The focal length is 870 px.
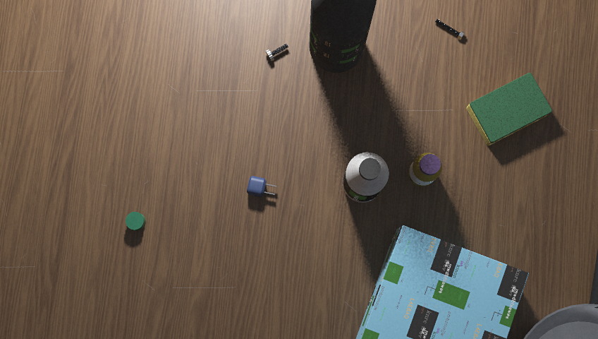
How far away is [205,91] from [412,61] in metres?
0.34

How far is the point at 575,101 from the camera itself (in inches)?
54.76

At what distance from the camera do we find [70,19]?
4.627ft

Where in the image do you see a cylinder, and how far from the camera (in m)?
(135, 221), 1.341 m

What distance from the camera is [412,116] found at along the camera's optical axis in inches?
54.62

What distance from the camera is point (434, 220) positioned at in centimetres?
136.3

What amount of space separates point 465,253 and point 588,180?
265 mm

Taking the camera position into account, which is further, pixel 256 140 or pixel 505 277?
pixel 256 140

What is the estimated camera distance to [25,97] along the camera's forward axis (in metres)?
1.39

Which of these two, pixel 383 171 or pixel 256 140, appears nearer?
pixel 383 171

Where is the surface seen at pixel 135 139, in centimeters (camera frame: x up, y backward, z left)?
(4.7, -138.1, 25.9)

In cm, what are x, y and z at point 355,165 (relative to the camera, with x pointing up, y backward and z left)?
(0.6, -125.1, -8.0)

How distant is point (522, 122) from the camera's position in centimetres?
135.2

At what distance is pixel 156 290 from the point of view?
4.418 ft

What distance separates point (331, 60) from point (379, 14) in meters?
0.14

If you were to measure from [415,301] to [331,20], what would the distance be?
41.4 centimetres

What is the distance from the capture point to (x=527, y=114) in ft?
4.44
